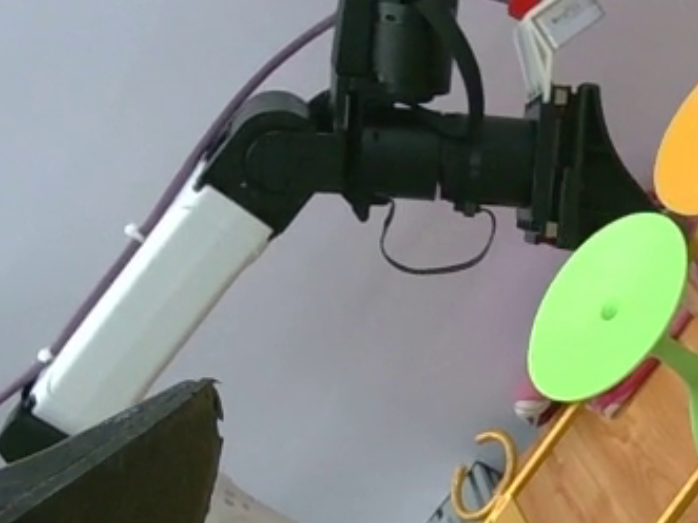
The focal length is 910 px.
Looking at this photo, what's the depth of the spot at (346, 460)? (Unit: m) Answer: 1.002 metres
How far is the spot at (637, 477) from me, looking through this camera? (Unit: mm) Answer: 761 millimetres
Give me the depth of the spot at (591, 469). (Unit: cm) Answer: 82.8 centimetres
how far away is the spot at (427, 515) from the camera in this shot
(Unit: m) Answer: 1.037 metres
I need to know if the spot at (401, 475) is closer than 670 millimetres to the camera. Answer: No
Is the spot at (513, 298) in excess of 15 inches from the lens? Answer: Yes
